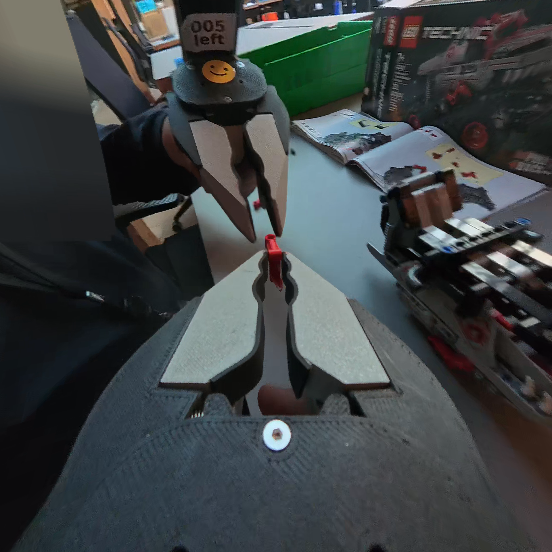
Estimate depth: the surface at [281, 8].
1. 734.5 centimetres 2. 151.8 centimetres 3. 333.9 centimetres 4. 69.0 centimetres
3.
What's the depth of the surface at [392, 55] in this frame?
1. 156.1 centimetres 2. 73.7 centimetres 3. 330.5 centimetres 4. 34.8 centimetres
4.
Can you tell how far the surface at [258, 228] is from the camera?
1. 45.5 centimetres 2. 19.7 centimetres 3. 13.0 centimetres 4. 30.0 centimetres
4.
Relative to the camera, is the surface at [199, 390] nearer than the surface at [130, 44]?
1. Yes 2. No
1.
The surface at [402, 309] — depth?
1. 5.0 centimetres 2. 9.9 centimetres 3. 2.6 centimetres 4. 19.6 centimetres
4.
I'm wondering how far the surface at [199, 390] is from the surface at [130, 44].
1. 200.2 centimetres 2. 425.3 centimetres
2.
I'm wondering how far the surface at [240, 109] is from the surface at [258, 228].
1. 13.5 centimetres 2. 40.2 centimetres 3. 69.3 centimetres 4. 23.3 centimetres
1.
